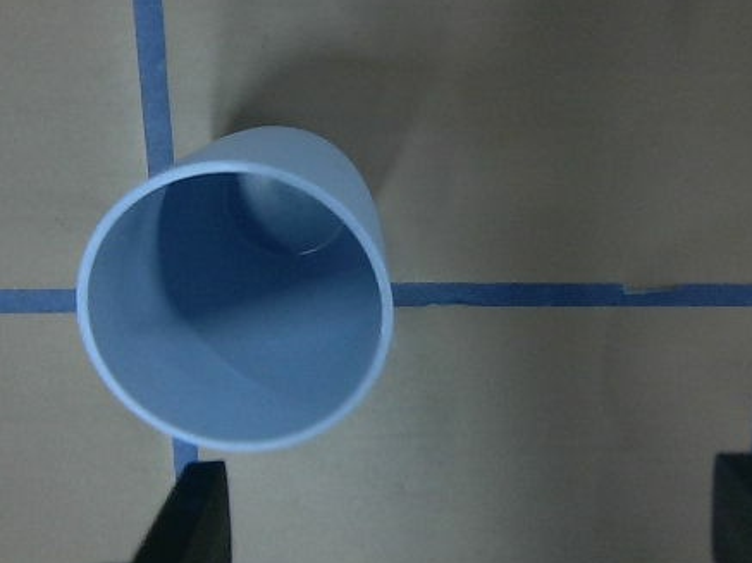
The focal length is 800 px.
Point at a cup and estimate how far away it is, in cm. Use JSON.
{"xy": [236, 310], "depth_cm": 27.0}
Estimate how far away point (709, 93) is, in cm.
29.1
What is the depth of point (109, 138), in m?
0.291
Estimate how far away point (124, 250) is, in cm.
22.0
